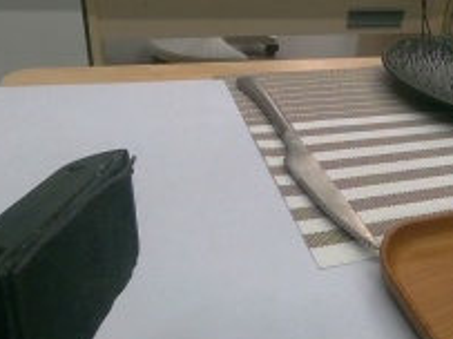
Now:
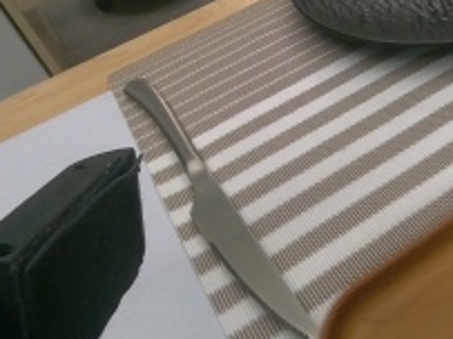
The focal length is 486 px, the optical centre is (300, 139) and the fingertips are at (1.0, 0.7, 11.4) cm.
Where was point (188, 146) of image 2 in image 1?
[285, 125]
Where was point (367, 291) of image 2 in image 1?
[421, 230]
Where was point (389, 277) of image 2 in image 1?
[438, 228]
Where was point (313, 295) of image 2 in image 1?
[375, 229]
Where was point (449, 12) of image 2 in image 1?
out of view
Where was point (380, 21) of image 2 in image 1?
[447, 96]
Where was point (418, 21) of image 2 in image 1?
out of view
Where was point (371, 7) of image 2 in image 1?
[440, 89]
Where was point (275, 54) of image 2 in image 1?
[358, 96]
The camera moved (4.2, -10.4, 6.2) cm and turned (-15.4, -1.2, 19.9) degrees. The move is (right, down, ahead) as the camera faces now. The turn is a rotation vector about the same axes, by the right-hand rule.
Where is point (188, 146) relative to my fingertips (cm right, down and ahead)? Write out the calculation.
Match in image 1: (285, 125)
Lens distortion: small
Corrected for the turn = (285, 125) rotated by (15.4, 1.2, -19.9) degrees = (267, -3)
Shift in y = -3 - 146 = -149 px
Pixels from centre = -3 - 139 = -142 px
Depth = (focal length * move down - pixels from centre * move ahead) / shift = (486 * (-10.4) - (-142) * 6.2) / (-149) = (-5054.4 - (-880.4)) / (-149) = -4174 / (-149) = 28.0 cm
Right of the camera = (x - centre x) * depth / focal length = (188 - 300) * 28.0 / 486 = -6.5 cm
Down from the camera = (y - centre y) * depth / focal length = (146 - 139) * 28.0 / 486 = 0.4 cm
From the fingertips = (right, down, depth) - fingertips = (-6.5, 0.4, 28.0) - (1.0, 0.7, 11.4) = (-7.5, -0.3, 16.6) cm
Between the fingers? no
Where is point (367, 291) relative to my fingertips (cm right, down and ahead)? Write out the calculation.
Match in image 1: (421, 230)
Lens distortion: small
Corrected for the turn = (421, 230) rotated by (15.4, 1.2, -19.9) degrees = (433, 52)
Shift in y = 52 - 291 = -239 px
Pixels from centre = 52 - 139 = -87 px
Depth = (focal length * move down - pixels from centre * move ahead) / shift = (486 * (-10.4) - (-87) * 6.2) / (-239) = (-5054.4 - (-539.4)) / (-239) = -4515 / (-239) = 18.9 cm
Right of the camera = (x - centre x) * depth / focal length = (367 - 300) * 18.9 / 486 = 2.6 cm
Down from the camera = (y - centre y) * depth / focal length = (291 - 139) * 18.9 / 486 = 5.9 cm
From the fingertips = (right, down, depth) - fingertips = (2.6, 5.9, 18.9) - (1.0, 0.7, 11.4) = (1.6, 5.2, 7.5) cm
Between the fingers? no
